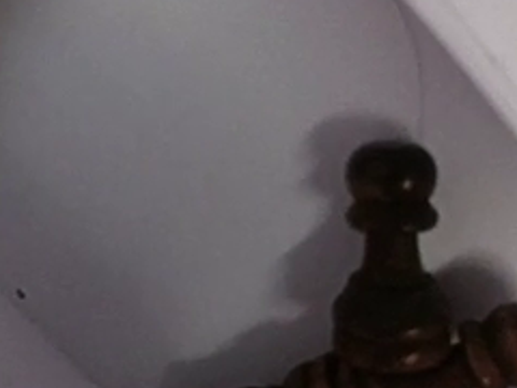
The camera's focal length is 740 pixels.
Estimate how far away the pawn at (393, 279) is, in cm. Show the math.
Actual size: about 2.8 cm
Edge pixels: (393, 143), (393, 373)
Apparent size = 373 - 143 = 230 px
Depth = focal length * actual size / apparent size = 740 * 2.8 / 230 = 9.0 cm
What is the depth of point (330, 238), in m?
0.099
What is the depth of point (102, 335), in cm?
11.3
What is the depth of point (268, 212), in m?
0.099
